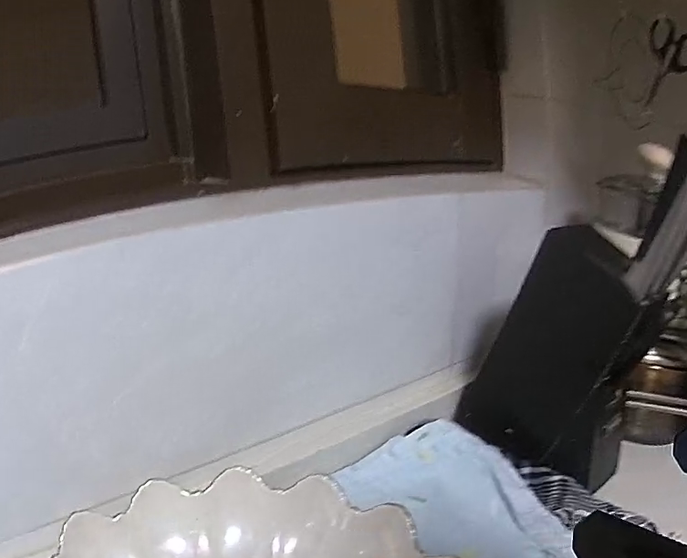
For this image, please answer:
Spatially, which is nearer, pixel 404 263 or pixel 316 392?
pixel 316 392

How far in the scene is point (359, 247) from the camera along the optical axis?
0.470 m

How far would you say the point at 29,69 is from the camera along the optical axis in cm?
40.3

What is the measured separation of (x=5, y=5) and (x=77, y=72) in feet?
0.301

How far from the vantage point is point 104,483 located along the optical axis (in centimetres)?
35.0

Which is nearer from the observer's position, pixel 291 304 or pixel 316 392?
pixel 291 304

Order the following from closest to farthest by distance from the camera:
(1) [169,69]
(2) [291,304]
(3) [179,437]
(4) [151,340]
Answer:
1. (4) [151,340]
2. (3) [179,437]
3. (2) [291,304]
4. (1) [169,69]

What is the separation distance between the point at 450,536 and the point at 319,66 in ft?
1.362

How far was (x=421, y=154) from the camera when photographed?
1.979 feet

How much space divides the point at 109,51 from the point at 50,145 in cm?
10.1

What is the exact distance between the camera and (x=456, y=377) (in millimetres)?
603

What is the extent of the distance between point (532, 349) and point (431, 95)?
29.1cm

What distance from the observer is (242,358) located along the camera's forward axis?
1.351 feet

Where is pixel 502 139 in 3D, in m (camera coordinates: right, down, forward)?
(0.212, -0.189, 0.701)

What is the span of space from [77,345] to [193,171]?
0.220 meters

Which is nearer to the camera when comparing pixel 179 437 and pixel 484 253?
pixel 179 437

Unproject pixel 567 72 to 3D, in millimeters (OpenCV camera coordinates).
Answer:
(294, -274, 646)

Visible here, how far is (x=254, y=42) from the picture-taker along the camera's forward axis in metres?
0.444

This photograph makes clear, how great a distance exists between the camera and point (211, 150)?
46.7 centimetres

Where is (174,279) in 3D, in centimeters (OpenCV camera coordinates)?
(-11.1, -0.1, 36.1)

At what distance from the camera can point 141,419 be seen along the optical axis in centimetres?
36.2

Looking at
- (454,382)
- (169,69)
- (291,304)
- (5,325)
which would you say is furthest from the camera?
(454,382)

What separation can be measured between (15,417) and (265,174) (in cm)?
28.3
